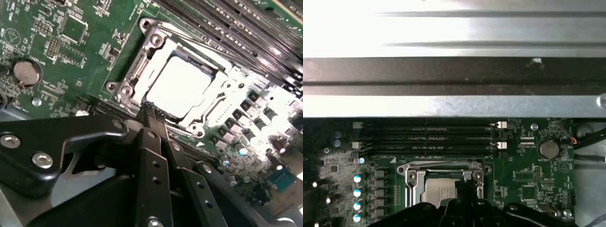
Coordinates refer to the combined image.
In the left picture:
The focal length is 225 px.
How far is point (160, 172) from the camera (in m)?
0.089
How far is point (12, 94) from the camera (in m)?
0.197
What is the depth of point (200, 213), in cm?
7.6
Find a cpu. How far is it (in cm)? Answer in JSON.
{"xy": [181, 84], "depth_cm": 18.0}
